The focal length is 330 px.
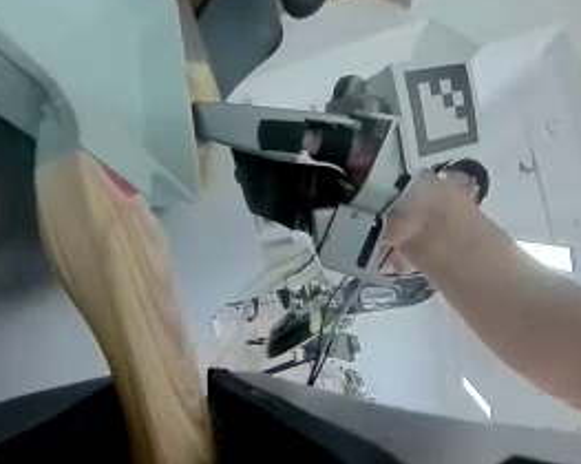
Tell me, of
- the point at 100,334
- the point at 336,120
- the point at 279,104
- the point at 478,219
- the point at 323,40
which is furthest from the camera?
the point at 279,104

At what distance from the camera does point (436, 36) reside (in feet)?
4.00

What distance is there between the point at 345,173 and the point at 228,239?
0.611 ft

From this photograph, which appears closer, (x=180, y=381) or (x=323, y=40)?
(x=180, y=381)

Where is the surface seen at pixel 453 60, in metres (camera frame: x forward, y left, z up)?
(0.203, -0.109, 0.104)

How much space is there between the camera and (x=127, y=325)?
6.9 cm

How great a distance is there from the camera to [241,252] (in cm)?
41.6

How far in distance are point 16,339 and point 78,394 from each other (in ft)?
0.10

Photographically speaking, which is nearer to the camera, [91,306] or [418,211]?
[91,306]

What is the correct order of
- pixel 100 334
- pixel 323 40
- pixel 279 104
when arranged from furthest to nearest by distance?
pixel 279 104 > pixel 323 40 > pixel 100 334

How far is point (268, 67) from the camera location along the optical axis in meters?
1.17

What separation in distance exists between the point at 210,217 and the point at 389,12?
1.23 m

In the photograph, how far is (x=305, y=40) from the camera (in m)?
1.16

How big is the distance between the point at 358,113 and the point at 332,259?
0.10m

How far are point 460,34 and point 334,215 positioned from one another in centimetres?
128.7

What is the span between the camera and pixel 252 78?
1.17 metres

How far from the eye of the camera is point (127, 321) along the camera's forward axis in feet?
0.23

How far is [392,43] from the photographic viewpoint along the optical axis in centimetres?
124.7

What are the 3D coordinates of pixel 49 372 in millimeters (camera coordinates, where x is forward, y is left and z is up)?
(86, 75, -49)

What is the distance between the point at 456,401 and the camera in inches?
149.81

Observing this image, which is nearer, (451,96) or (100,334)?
(100,334)

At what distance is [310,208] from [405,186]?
0.227 ft

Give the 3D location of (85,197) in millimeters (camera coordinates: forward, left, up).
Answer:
(74, 52, 9)
